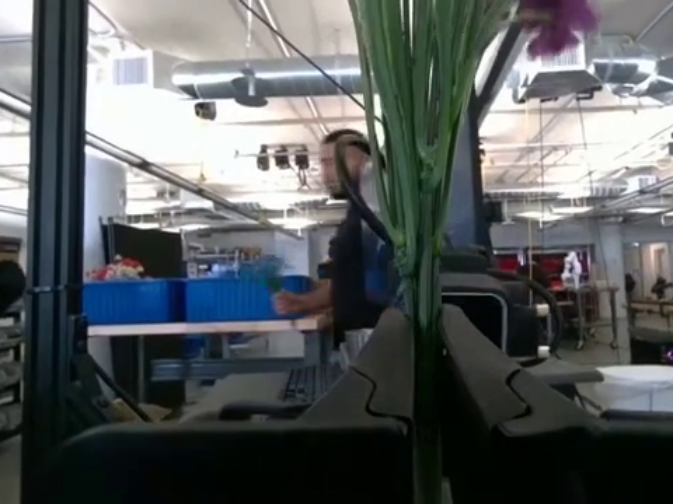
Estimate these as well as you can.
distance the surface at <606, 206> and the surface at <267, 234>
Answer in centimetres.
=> 362.6
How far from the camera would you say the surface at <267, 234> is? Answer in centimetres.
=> 486.1
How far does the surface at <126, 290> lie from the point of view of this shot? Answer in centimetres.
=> 217.4
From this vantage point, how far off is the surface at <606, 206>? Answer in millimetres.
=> 4564
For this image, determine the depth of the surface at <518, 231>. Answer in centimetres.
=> 476.1
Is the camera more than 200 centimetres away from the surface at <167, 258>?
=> yes
